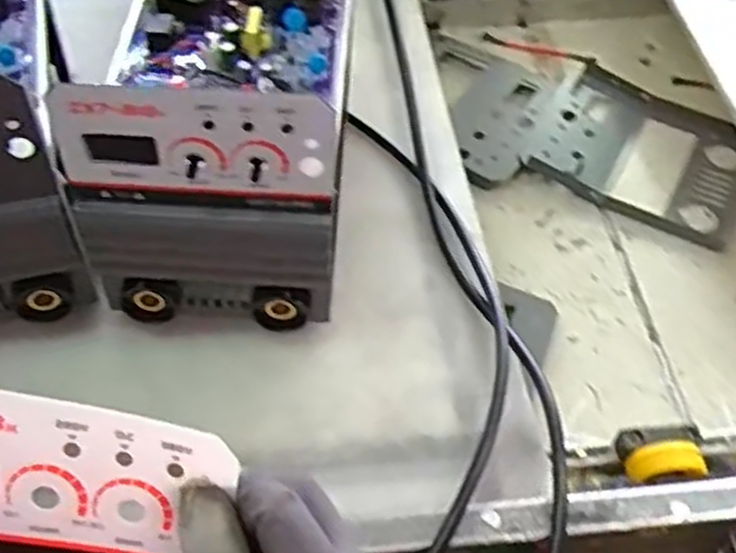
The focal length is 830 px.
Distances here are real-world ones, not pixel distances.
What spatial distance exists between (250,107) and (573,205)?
0.389 meters

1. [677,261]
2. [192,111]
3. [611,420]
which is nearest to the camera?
[192,111]

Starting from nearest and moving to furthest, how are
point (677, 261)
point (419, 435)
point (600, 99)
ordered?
point (419, 435) < point (677, 261) < point (600, 99)

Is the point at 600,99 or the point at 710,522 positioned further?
the point at 600,99

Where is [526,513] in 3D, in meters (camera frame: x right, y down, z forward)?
(0.091, 0.136, 0.476)

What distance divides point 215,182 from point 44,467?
7.41 inches

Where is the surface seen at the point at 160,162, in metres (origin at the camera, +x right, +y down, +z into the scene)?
(-0.112, -0.061, 0.441)

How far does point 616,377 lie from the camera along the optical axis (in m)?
0.626

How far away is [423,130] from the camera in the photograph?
2.142ft

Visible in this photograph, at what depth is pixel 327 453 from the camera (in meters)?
0.507

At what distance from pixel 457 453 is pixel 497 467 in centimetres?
2.5

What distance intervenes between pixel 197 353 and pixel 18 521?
23.1cm

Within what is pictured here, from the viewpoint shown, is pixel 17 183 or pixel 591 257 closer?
pixel 17 183

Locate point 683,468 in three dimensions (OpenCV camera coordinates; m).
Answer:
(0.198, 0.121, 0.527)

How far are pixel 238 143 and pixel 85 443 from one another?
0.607 feet

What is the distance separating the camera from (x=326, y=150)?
1.431 ft

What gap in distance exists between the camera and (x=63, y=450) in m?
0.307

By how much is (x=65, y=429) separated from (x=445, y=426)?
0.271 metres

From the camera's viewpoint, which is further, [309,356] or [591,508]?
[309,356]

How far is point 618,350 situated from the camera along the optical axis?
0.641m

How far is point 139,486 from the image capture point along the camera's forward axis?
31.3 centimetres

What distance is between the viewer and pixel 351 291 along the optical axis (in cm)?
57.7

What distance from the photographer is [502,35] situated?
85.8 centimetres
